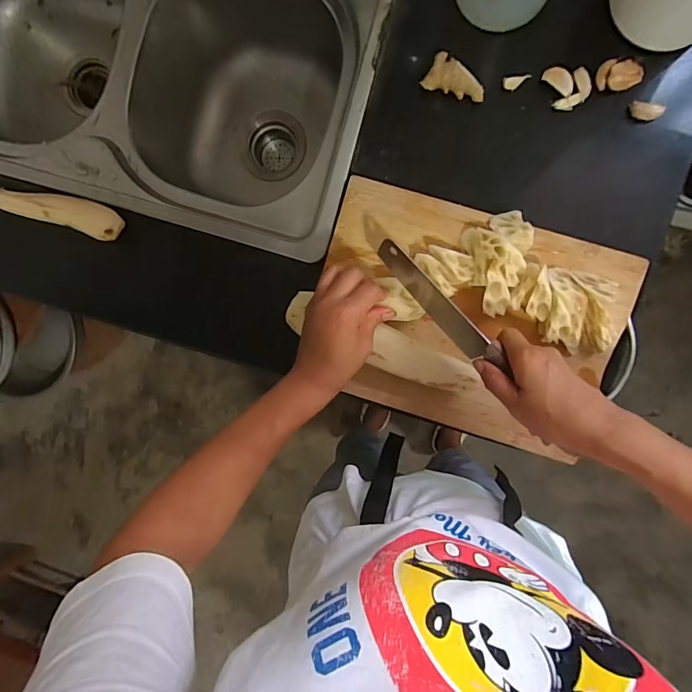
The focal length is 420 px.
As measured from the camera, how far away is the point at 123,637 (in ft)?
0.70

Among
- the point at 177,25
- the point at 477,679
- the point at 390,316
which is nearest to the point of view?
the point at 477,679

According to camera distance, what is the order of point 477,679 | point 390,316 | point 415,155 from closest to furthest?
point 477,679 → point 390,316 → point 415,155

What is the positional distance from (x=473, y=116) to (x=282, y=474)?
3.776 feet

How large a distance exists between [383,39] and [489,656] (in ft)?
1.82

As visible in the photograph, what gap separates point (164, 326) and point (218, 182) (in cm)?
28.3

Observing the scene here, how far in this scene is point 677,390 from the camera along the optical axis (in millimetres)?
1198

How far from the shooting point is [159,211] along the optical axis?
0.52 metres

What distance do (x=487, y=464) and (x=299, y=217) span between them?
39.75 inches

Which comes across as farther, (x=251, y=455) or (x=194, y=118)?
(x=194, y=118)

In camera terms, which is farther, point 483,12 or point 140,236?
point 140,236

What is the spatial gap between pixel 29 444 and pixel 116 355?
45.2cm

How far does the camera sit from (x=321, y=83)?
0.65 metres

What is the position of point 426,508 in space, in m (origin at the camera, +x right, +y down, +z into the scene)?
(0.077, 0.156, 0.401)

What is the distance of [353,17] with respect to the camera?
0.47 m

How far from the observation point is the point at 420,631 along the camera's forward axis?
210 mm

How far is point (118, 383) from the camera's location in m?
1.35

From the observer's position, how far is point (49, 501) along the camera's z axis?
143.1 centimetres

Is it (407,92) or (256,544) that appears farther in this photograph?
(256,544)

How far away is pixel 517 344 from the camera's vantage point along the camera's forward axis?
36.3 centimetres

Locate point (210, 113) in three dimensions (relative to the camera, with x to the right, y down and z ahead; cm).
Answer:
(-20.7, -35.7, 64.6)

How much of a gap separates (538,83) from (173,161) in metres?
0.48

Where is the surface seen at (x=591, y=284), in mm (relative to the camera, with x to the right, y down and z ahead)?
(260, -65, 437)
